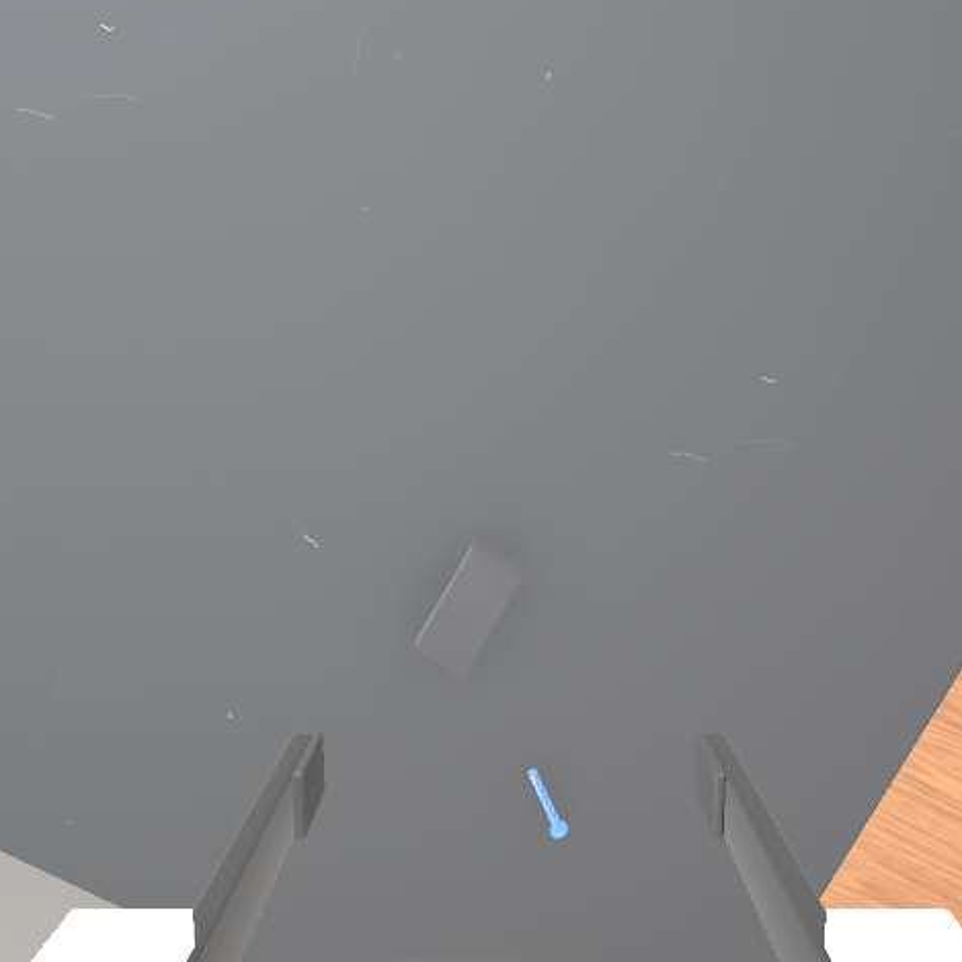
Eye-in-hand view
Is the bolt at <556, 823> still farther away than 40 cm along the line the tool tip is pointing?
Nope.
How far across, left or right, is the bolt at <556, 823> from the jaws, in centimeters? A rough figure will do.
Right 2 cm.
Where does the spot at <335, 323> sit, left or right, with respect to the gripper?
Left.
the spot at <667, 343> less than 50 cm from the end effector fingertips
Yep.
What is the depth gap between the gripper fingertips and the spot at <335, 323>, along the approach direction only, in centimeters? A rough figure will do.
Approx. 20 cm.
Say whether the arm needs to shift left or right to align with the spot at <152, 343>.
Left.
